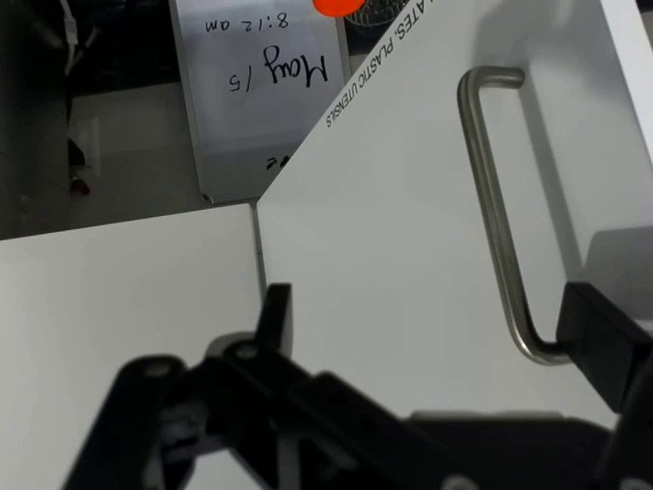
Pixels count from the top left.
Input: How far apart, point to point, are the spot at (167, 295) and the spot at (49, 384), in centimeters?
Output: 14 cm
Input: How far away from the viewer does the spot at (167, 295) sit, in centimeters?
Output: 50 cm
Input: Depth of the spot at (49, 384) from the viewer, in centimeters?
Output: 49 cm
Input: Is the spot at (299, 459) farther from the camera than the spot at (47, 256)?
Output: No
